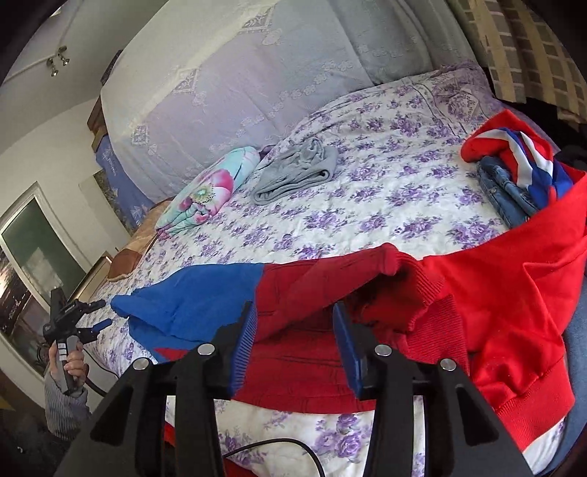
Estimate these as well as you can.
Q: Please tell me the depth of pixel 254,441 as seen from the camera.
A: About 15 cm
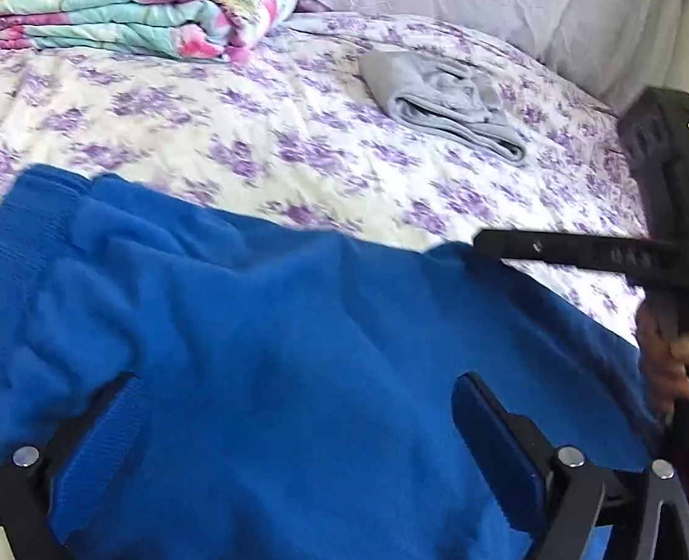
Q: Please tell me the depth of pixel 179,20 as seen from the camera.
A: About 35 cm
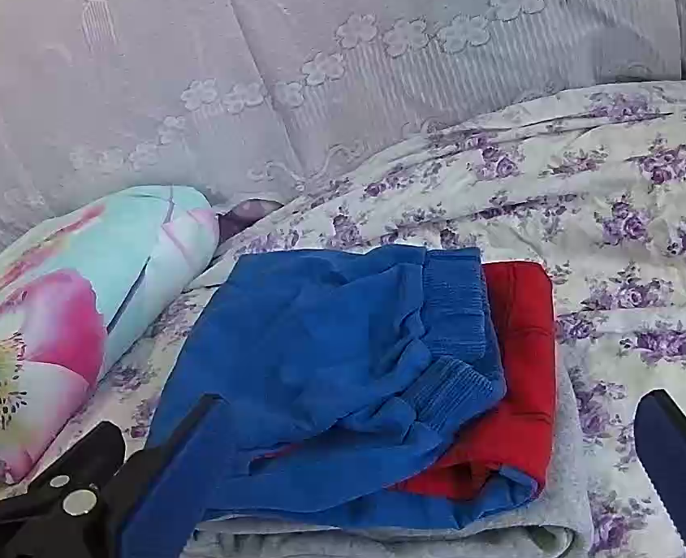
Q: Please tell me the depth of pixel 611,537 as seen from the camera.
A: About 20 cm
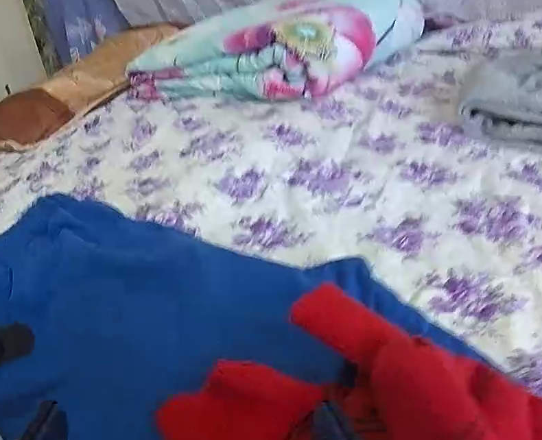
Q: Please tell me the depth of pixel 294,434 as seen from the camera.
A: About 15 cm
